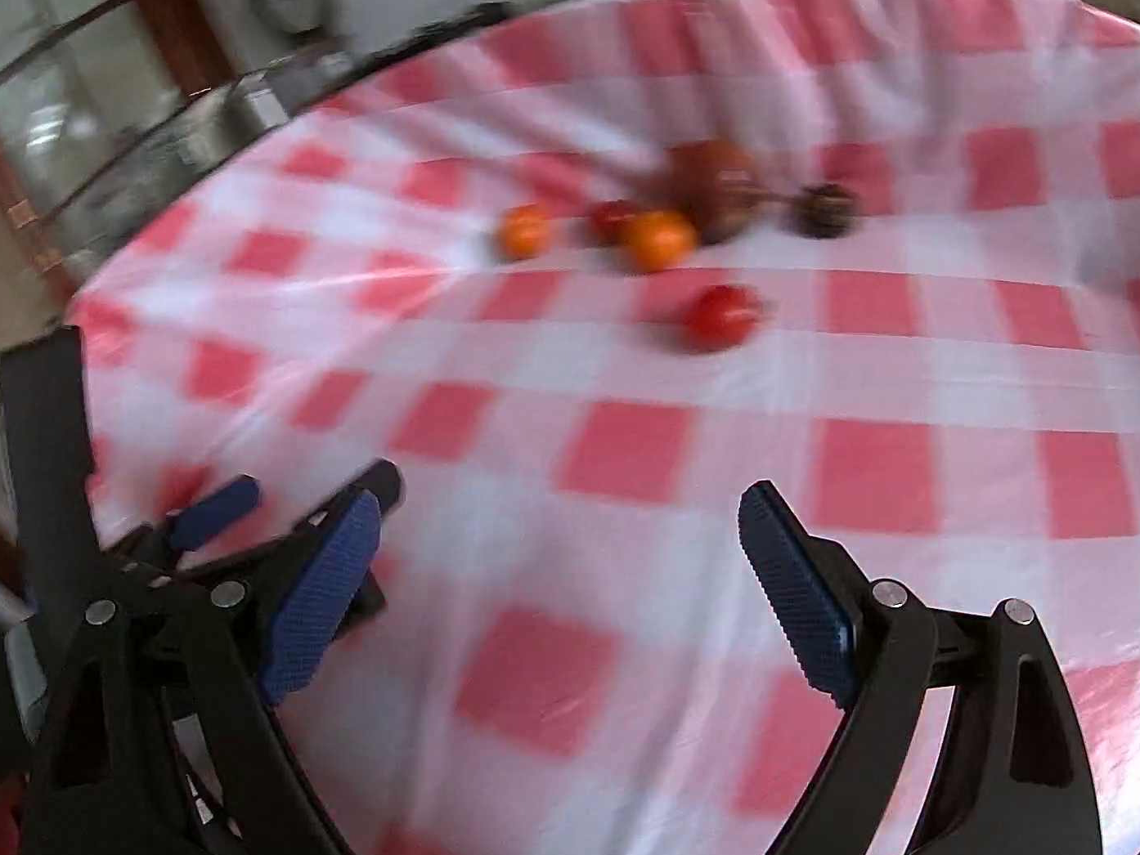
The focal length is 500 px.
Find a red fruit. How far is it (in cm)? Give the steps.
Position in the image: (724, 318)
Opposite edges: (717, 286), (729, 347)
Size in the image = √((729 - 717)² + (347 - 286)²) = 62 px
Actual size ≈ 3.1 cm
Distance from the camera = focal length · actual size / size in the image = 500 · 3.1 / 62 = 25.0 cm
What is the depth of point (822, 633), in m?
0.065
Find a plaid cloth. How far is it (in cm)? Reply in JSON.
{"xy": [974, 391], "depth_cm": 17.7}
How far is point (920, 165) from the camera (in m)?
0.250
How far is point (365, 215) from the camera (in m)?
0.377
